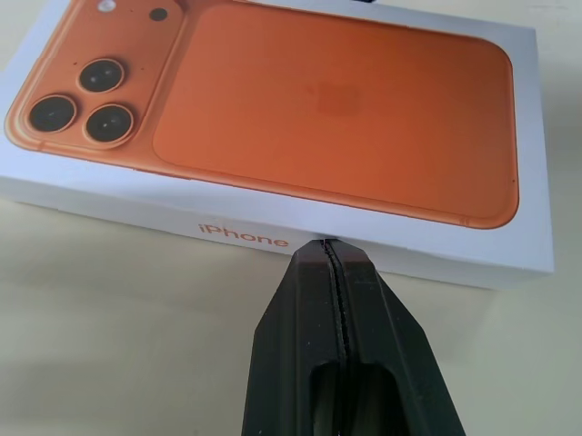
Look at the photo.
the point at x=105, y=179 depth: 10 cm
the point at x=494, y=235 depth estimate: 9 cm
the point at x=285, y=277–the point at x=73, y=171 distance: 7 cm
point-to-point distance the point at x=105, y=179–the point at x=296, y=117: 6 cm
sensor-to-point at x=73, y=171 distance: 10 cm
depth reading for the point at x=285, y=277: 8 cm
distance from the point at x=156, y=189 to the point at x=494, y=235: 9 cm
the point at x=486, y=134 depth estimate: 10 cm
